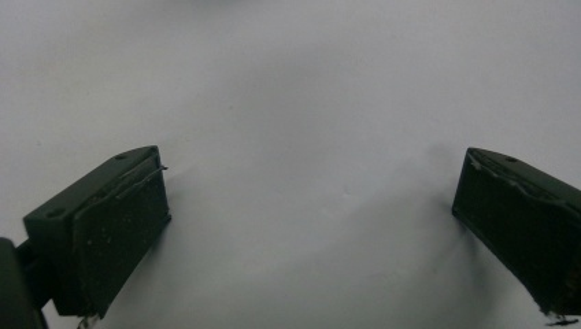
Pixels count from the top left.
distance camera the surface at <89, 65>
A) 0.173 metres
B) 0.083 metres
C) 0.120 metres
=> C
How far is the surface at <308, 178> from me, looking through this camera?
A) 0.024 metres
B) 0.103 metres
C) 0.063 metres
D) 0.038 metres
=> B
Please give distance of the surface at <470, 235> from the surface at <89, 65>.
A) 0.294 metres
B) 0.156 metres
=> B
